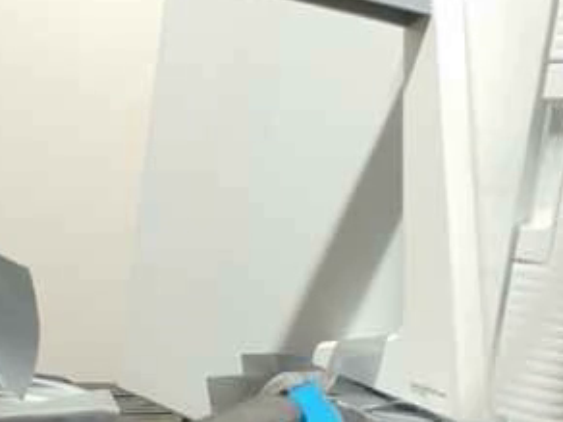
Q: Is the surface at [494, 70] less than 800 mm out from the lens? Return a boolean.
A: True
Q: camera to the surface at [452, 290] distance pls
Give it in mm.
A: Roughly 456 mm.
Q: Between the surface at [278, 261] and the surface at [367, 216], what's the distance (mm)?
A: Roughly 82 mm.
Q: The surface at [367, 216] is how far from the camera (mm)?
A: Roughly 553 mm.
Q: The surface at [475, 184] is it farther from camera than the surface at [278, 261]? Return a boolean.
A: False
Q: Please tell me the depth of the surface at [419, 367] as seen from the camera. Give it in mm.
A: Roughly 468 mm.
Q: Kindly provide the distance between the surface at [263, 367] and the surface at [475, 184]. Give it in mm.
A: Roughly 183 mm.
